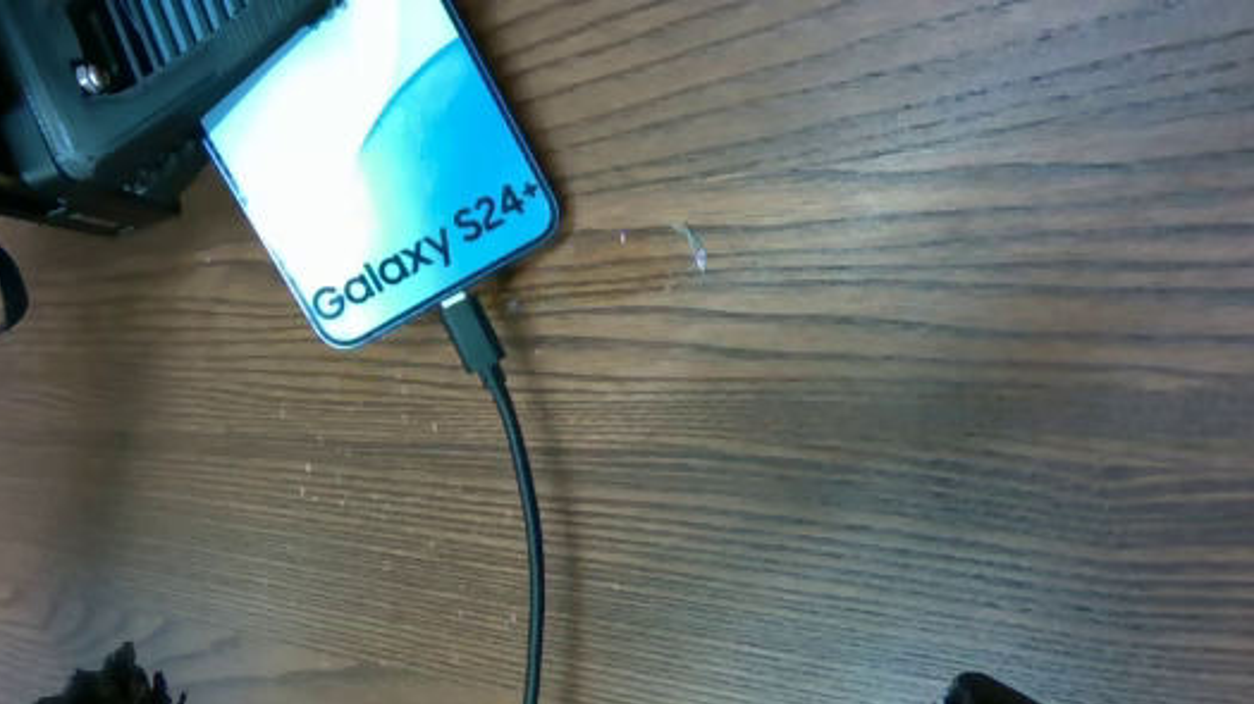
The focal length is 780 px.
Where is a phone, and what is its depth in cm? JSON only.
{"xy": [385, 177], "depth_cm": 21.3}
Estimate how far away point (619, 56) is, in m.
0.21
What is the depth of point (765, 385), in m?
0.21
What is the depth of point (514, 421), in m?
0.24
